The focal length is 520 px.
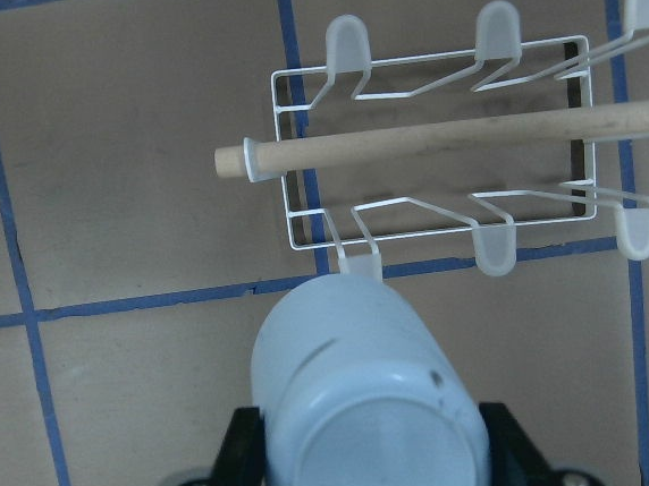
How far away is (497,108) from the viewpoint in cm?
39.2

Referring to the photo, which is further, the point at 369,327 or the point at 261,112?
the point at 261,112

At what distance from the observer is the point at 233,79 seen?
0.396 metres

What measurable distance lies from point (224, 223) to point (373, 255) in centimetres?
19.2

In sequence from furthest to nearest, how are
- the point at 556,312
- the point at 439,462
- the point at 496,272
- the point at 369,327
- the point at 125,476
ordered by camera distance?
the point at 125,476, the point at 556,312, the point at 496,272, the point at 369,327, the point at 439,462

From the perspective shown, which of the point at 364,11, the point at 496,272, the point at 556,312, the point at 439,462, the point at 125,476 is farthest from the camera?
the point at 125,476

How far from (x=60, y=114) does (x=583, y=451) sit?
0.495 metres

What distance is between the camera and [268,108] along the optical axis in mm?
398

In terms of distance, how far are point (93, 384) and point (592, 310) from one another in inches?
15.99

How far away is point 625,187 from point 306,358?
35.2cm

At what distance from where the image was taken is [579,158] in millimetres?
395

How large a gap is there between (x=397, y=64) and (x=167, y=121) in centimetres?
18.0

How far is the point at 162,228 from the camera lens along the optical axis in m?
0.413

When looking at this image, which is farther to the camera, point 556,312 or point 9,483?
point 9,483

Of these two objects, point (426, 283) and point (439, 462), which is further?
point (426, 283)

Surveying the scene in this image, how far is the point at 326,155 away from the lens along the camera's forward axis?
0.752 ft

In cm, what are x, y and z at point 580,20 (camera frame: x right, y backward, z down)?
(18.9, -38.1, -16.4)

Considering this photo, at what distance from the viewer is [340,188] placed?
0.404 m

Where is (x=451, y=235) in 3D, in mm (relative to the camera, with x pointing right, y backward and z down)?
(98, -406, -6)

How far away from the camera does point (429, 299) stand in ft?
1.360

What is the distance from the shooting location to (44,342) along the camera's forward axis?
0.430m

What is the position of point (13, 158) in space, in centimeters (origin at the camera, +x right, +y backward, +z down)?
(-24.2, -40.9, -6.6)

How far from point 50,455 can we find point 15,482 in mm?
40
